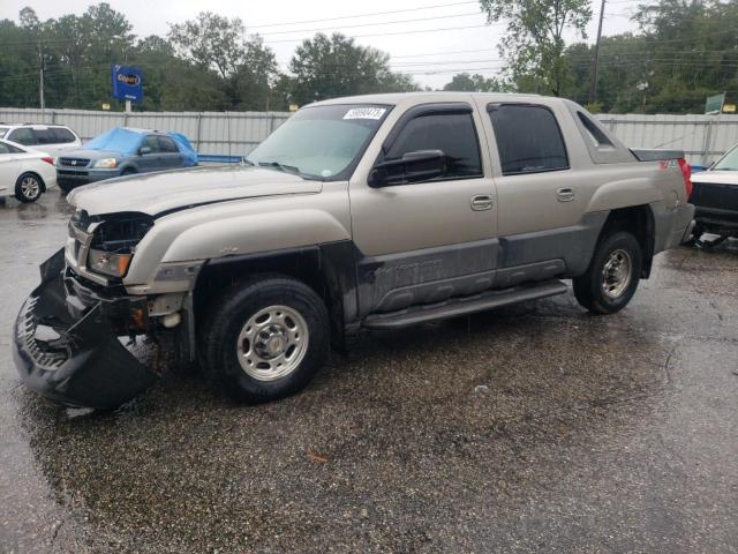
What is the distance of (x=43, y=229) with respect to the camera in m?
10.7

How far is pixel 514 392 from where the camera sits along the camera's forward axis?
13.6 feet

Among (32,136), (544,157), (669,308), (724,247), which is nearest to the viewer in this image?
(544,157)

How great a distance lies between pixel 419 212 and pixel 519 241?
1057mm

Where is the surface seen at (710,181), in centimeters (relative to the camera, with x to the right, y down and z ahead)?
(523, -146, 940)

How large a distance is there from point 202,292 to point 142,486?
117cm

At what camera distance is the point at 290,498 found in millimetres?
2914

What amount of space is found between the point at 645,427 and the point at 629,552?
4.18 feet

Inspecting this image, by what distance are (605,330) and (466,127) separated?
2.30 m

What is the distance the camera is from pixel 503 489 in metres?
3.00

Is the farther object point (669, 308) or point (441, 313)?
point (669, 308)

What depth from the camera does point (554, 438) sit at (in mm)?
3521

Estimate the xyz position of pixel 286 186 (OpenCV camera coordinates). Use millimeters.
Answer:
(-522, -573, 3887)

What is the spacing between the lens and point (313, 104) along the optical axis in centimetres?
518

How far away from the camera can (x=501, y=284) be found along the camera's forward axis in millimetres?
4910

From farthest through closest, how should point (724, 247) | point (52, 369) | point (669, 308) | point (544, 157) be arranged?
point (724, 247)
point (669, 308)
point (544, 157)
point (52, 369)

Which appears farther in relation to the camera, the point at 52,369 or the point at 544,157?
the point at 544,157

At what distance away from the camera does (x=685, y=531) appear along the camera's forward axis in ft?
8.85

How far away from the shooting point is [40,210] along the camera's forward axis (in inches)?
527

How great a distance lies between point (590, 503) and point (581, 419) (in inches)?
36.4

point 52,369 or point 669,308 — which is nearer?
point 52,369

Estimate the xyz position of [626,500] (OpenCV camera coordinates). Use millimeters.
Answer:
(1227, 1063, 2926)

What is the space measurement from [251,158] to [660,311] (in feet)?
14.1
